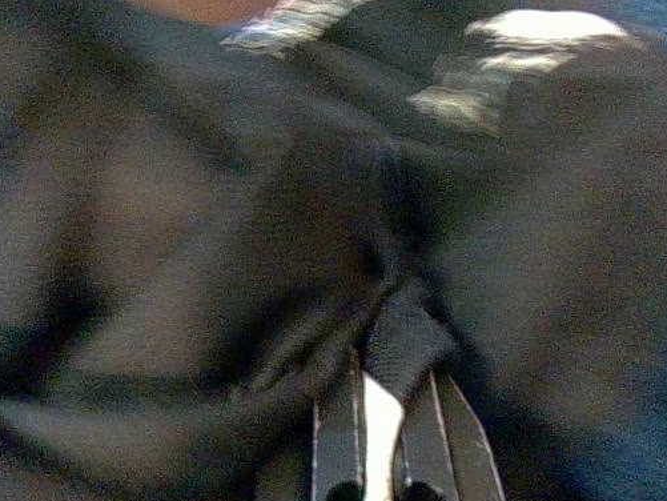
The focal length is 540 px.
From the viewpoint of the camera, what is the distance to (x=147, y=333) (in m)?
0.07

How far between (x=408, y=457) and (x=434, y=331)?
22mm

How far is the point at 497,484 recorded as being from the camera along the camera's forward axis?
0.07 m

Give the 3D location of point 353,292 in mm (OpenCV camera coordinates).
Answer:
(3, 7, 92)

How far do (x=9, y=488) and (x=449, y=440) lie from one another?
0.185 ft

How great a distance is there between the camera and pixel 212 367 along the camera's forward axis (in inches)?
3.10

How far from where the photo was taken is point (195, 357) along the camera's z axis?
0.08m

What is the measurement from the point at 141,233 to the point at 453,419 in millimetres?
53

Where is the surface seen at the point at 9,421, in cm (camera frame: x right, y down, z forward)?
(-4.1, 2.2, 6.7)

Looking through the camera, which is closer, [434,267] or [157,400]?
[157,400]

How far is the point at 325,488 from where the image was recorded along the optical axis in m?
0.07

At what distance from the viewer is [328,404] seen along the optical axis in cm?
7.6

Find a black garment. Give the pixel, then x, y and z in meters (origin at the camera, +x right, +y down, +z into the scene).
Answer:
(157, 241), at (-0.026, -0.001, 0.080)

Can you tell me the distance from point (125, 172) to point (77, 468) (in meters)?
0.04

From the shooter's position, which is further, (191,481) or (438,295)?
(438,295)

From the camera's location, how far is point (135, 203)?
0.08 meters

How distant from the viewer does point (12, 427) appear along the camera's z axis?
0.07 meters
